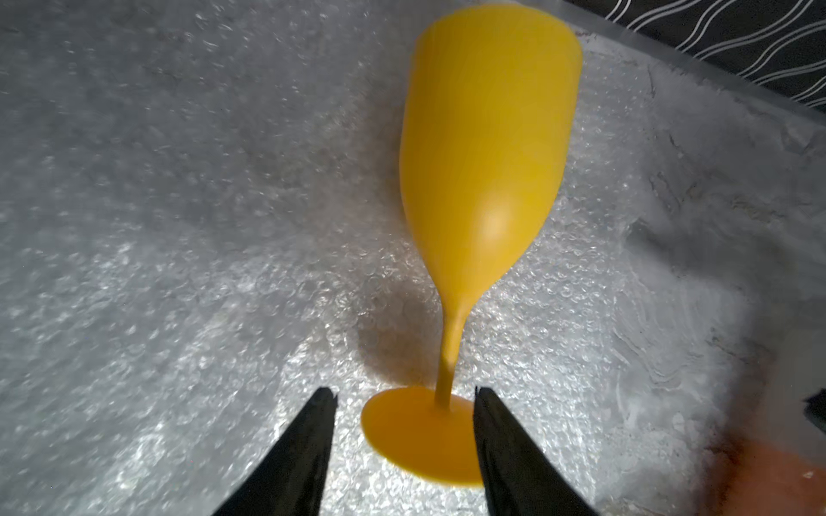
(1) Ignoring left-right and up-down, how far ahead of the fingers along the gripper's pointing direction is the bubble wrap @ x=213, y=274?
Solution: 6.7 cm forward.
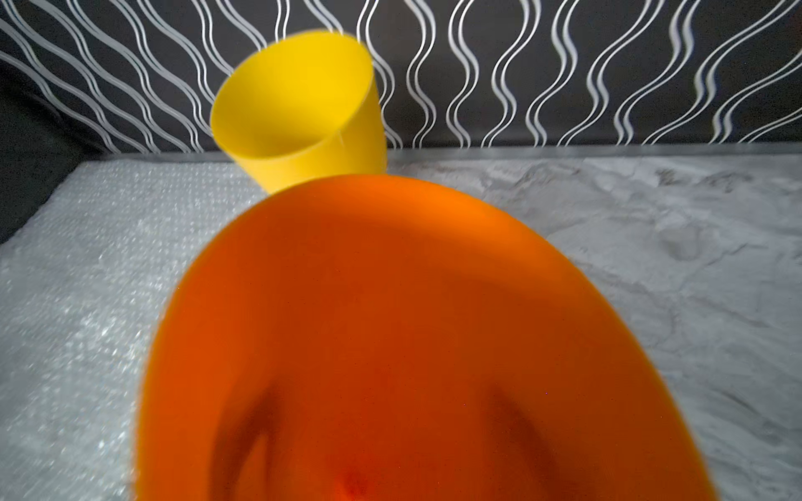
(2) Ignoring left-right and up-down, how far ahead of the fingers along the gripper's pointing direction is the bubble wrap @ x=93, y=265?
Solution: 21.6 cm forward.
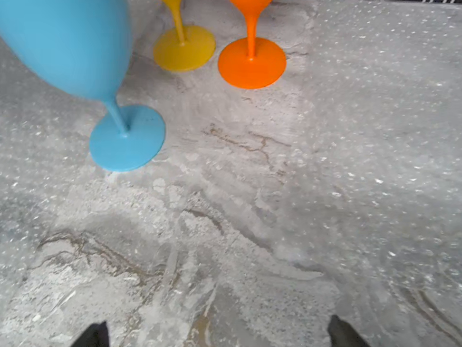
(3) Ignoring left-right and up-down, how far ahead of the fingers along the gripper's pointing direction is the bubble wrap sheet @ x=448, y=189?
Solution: 16.4 cm forward.
